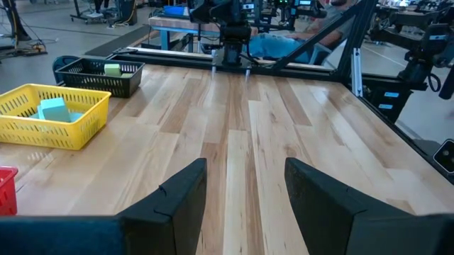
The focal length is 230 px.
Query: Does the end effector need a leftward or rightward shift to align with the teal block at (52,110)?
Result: It's left for the teal block at (52,110).
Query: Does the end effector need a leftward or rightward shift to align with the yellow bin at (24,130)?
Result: It's left for the yellow bin at (24,130).
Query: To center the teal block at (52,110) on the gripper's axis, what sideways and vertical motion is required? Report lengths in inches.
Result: To center the teal block at (52,110) on the tool axis, the gripper moves 10.7 inches to the left and 1.3 inches down.
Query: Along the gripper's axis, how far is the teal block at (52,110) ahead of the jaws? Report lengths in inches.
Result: The teal block at (52,110) is 9.0 inches ahead.
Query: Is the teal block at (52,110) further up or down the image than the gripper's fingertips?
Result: In the image, the teal block at (52,110) appears further up.
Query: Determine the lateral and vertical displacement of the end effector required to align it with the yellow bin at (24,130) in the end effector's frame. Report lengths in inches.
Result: Shift 11.9 inches to the left and 2.3 inches down.
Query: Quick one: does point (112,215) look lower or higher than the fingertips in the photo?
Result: In the photo, point (112,215) appears lower than the fingertips.
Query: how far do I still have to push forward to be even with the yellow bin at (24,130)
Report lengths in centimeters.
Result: 20.7 centimeters in the pointing direction.
